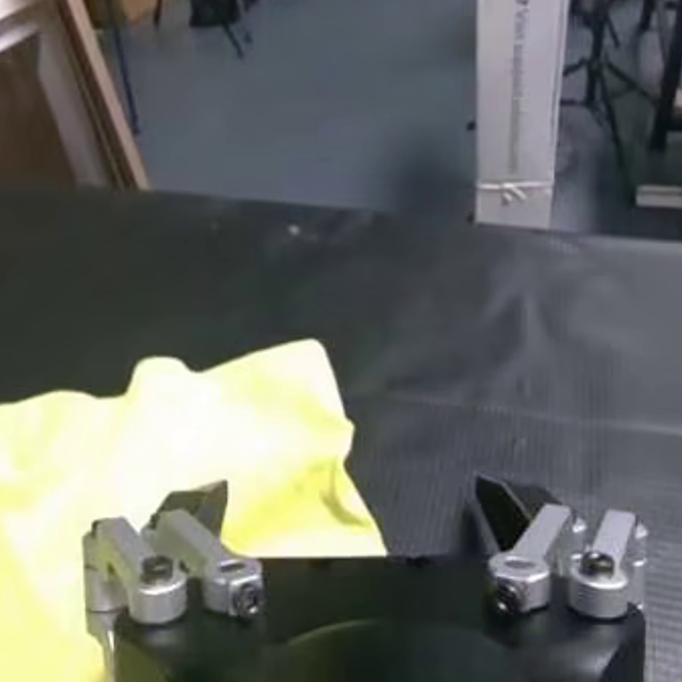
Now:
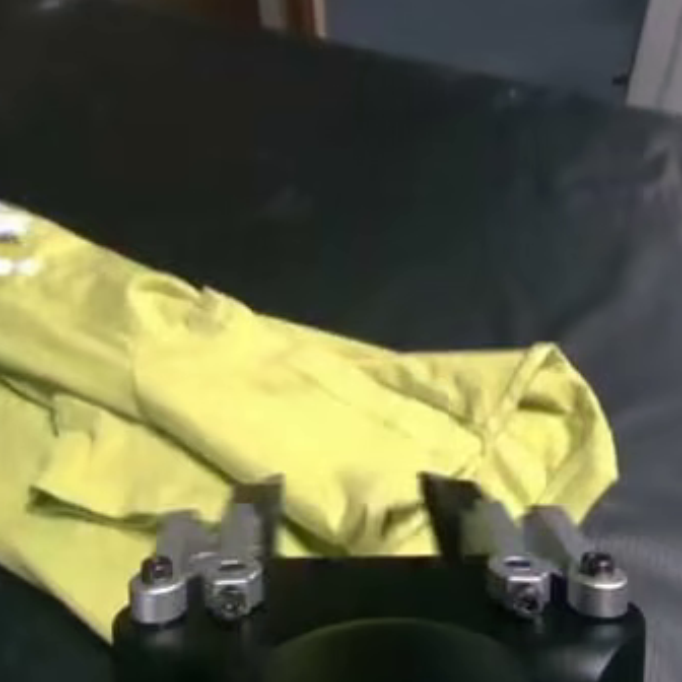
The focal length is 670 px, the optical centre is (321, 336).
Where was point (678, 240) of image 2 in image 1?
[567, 474]
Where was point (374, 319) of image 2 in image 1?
out of view
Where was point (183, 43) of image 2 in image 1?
out of view
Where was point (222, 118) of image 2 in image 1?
out of view
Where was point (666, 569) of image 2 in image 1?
out of view
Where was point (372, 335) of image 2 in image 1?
out of view
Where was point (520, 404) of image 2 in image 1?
out of view
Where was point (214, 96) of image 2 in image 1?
out of view
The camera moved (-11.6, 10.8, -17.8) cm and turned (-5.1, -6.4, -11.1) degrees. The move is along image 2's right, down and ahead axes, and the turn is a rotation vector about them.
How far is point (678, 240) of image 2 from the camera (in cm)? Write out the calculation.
Match in image 1: (567, 474)
Lens distortion: small
Without the rotation = (567, 474) rotated by (5.1, 6.4, 11.1) degrees = (623, 471)
Parallax in y = 471 - 240 = 231 px
Pixels from centre = 471 - 336 = 135 px
Depth = (focal length * move down - pixels from centre * move ahead) / parallax = (670 * 10.8 - 135 * (-17.8)) / 231 = (7236 - (-2403)) / 231 = 9639 / 231 = 41.7 cm
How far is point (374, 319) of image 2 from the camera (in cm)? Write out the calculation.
Match in image 1: out of view, so can't triangulate
Estimated depth ~ 38.5 cm
